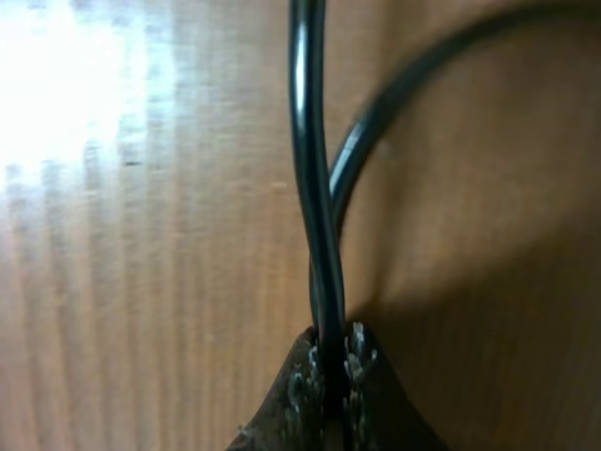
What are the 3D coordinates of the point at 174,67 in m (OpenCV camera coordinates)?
(-0.023, -0.030, 0.077)

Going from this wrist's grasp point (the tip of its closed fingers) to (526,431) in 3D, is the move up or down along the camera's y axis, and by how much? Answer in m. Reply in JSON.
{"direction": "down", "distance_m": 0.020}

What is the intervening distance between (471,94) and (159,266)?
0.242 feet

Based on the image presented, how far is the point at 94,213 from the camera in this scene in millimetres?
87

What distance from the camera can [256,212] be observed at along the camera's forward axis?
0.086 meters

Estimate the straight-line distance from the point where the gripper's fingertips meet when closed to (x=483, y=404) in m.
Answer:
0.044

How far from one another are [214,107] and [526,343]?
8.9cm

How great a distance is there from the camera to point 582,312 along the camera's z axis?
92 mm

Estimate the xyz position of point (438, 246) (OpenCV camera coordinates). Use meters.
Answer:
(0.030, 0.005, 0.087)

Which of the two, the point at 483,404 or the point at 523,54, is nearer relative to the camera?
the point at 523,54

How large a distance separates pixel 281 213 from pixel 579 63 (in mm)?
65

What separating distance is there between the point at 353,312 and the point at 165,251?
0.044 m

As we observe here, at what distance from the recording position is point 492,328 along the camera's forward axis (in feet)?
0.307

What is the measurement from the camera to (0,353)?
10.0cm

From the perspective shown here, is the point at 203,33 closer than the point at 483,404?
Yes

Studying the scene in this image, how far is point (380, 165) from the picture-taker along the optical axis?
3.22 inches

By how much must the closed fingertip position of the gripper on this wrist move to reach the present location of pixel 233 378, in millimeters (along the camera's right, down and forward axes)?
(-21, 3, 6)

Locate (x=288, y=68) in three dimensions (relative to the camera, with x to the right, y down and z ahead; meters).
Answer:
(-0.002, -0.028, 0.073)

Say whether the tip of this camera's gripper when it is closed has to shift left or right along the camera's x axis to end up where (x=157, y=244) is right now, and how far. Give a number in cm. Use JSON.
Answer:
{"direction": "left", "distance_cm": 3.6}

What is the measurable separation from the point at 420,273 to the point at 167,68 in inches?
2.62

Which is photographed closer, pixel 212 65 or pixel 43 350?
pixel 212 65

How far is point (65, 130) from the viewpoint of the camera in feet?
0.267

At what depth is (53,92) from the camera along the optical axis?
7.9 centimetres

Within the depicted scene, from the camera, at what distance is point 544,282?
0.293ft

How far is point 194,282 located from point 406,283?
4.7 cm
